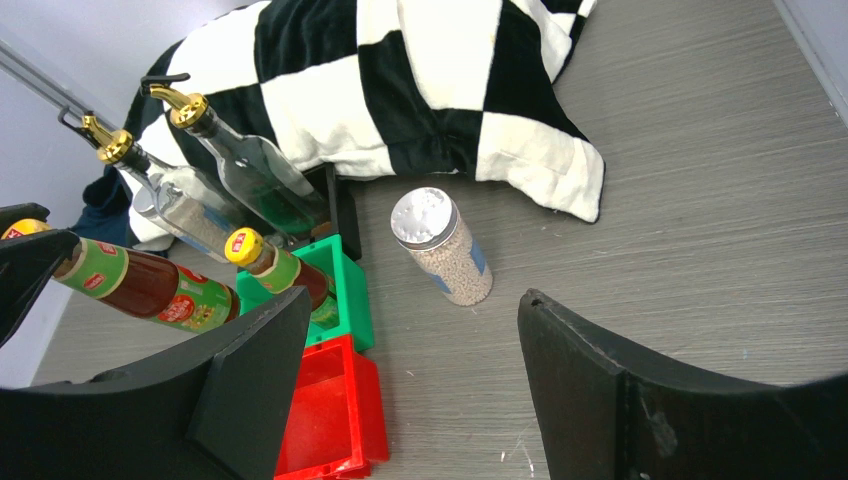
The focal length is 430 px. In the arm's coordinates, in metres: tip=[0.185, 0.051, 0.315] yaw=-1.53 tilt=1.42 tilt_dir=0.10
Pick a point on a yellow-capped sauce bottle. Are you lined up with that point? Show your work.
Yellow-capped sauce bottle: pixel (131, 279)
Going straight down, the gripper lands at: (537, 424)
Gap right in the image ≈ -0.253 m
Gap up in the image ≈ 0.082 m
Image right, in the arm's axes = (cos(yaw), sin(yaw)) = (cos(-1.53), sin(-1.53)) = (0.041, -0.999)
Image up, in the arm's axes = (-sin(yaw), cos(yaw)) = (0.999, 0.041)
Move = gap right × image right + gap up × image up = -0.253 × (0.041, -0.999) + 0.082 × (0.999, 0.041) = (0.072, 0.256) m
New position = tip + move = (0.185, 0.051) + (0.072, 0.256) = (0.257, 0.307) m
Length of the move = √(0.072² + 0.256²) = 0.266 m
Lined up (within 0.02 m)? 0.266 ≥ 0.02, so no
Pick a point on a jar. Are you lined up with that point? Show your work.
Jar: pixel (431, 230)
Going straight down, the gripper lands at: (537, 424)
Gap right in the image ≈ -0.046 m
Gap up in the image ≈ 0.132 m
Image right, in the arm's axes = (cos(yaw), sin(yaw)) = (cos(-1.53), sin(-1.53)) = (0.041, -0.999)
Image up, in the arm's axes = (-sin(yaw), cos(yaw)) = (0.999, 0.041)
Move = gap right × image right + gap up × image up = -0.046 × (0.041, -0.999) + 0.132 × (0.999, 0.041) = (0.130, 0.051) m
New position = tip + move = (0.185, 0.051) + (0.130, 0.051) = (0.315, 0.102) m
Length of the move = √(0.130² + 0.051²) = 0.140 m
Lined up (within 0.02 m)? 0.140 ≥ 0.02, so no
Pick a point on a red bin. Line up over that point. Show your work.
Red bin: pixel (334, 439)
Going straight down, the gripper lands at: (537, 424)
Gap right in the image ≈ -0.211 m
Gap up in the image ≈ -0.003 m
Image right, in the arm's axes = (cos(yaw), sin(yaw)) = (cos(-1.53), sin(-1.53)) = (0.041, -0.999)
Image up, in the arm's axes = (-sin(yaw), cos(yaw)) = (0.999, 0.041)
Move = gap right × image right + gap up × image up = -0.211 × (0.041, -0.999) + (-0.003) × (0.999, 0.041) = (-0.012, 0.211) m
New position = tip + move = (0.185, 0.051) + (-0.012, 0.211) = (0.173, 0.262) m
Length of the move = √((-0.012)² + 0.211²) = 0.211 m
Lined up to begin with (within 0.02 m)? 0.211 ≥ 0.02, so no
